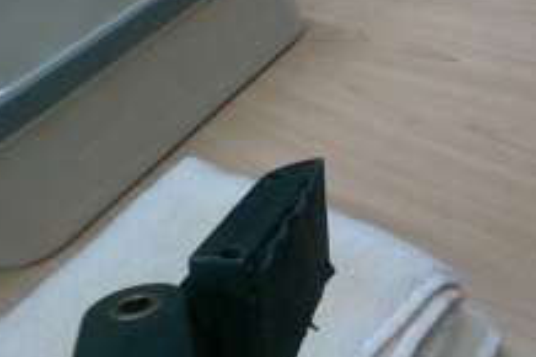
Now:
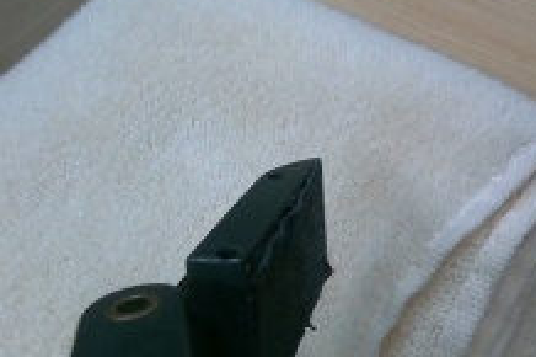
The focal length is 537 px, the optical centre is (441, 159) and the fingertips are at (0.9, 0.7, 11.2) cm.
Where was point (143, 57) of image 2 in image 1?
[178, 238]
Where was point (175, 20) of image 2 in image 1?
[200, 212]
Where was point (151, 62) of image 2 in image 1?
[183, 241]
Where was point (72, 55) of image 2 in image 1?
[131, 239]
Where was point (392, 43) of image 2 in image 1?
[340, 221]
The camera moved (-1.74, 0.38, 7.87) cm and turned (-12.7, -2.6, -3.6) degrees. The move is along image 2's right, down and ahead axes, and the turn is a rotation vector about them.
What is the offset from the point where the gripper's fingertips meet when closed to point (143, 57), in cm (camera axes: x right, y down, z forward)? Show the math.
In image 1: (178, 238)
Lens distortion: small
Without the rotation = (178, 238) rotated by (12.7, 2.6, 3.6) degrees = (208, 102)
Parallax in x = 208 - 143 = 65 px
Pixels from centre = 208 - 441 = -233 px
Depth = (focal length × move right - pixels from centre × move ahead) / parallax = (537 × (-1.74) - (-233) × 7.87) / 65 = (-934.38 - (-1833.71)) / 65 = 899.33 / 65 = 13.8 cm
Right of the camera = (x - centre x) × depth / focal length = (143 - 441) × 13.8 / 537 = -7.7 cm
Down from the camera = (y - centre y) × depth / focal length = (57 - 159) × 13.8 / 537 = -2.6 cm
From the fingertips = (right, down, depth) - fingertips = (-7.7, -2.6, 13.8) - (0.9, 0.7, 11.2) = (-8.6, -3.3, 2.6) cm
Between the fingers? no
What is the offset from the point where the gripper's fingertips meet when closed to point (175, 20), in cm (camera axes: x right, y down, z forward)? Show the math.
In image 1: (200, 212)
Lens distortion: small
Without the rotation = (200, 212) rotated by (12.7, 2.6, 3.6) degrees = (228, 78)
Parallax in y = 78 - 20 = 58 px
Pixels from centre = 78 - 159 = -81 px
Depth = (focal length × move down - pixels from centre × move ahead) / parallax = (537 × 0.38 - (-81) × 7.87) / 58 = (204.06 - (-637.47)) / 58 = 841.53 / 58 = 14.5 cm
Right of the camera = (x - centre x) × depth / focal length = (175 - 441) × 14.5 / 537 = -7.2 cm
Down from the camera = (y - centre y) × depth / focal length = (20 - 159) × 14.5 / 537 = -3.8 cm
From the fingertips = (right, down, depth) - fingertips = (-7.2, -3.8, 14.5) - (0.9, 0.7, 11.2) = (-8.1, -4.5, 3.3) cm
Between the fingers? no
